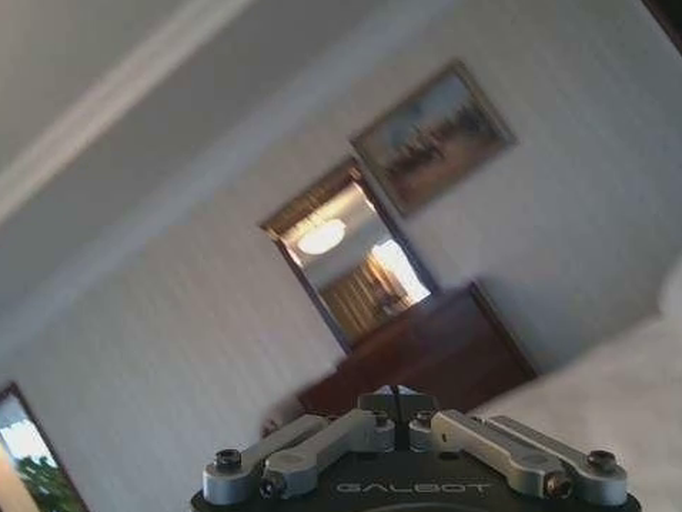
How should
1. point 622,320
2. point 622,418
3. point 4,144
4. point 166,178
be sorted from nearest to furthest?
1. point 622,418
2. point 4,144
3. point 622,320
4. point 166,178

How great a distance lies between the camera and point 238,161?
359.0 cm

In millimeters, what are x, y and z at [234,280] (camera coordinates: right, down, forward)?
(-678, 160, 3622)

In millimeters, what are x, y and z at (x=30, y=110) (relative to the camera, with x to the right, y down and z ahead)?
(-1371, -643, 2550)

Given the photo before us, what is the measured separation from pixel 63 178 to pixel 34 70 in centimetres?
69.9

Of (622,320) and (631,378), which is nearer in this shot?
(631,378)

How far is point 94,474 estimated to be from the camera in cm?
392.5

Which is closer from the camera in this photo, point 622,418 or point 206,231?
point 622,418

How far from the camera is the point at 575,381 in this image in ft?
3.763

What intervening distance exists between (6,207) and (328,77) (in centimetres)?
188.1

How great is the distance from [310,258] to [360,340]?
58.3 cm

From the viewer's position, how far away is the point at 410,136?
3289 mm

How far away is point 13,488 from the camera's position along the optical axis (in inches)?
176.16

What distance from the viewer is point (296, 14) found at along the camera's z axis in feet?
9.312

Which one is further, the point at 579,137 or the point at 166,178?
the point at 166,178

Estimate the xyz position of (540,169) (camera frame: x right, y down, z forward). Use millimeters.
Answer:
(1110, -484, 3082)

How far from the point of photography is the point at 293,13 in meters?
2.819

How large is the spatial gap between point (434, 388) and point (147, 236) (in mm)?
2166

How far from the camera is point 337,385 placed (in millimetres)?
2969

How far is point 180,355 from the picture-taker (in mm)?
3739

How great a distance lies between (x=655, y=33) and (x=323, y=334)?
2.495 m

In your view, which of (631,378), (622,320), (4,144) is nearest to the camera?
(631,378)

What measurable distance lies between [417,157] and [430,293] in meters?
0.797
